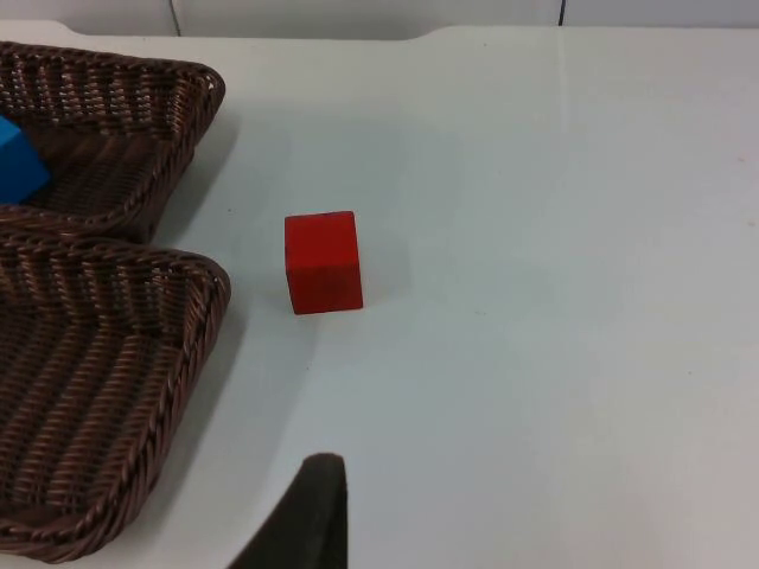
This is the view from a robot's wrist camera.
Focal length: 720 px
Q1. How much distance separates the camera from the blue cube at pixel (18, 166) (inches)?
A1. It's roughly 22 in from the lens.

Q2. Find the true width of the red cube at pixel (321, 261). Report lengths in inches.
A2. About 2 in, judging by the image.

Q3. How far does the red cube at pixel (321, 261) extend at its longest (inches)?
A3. I'd put the red cube at pixel (321, 261) at 3 in.

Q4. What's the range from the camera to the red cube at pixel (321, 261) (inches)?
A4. Close to 18 in.

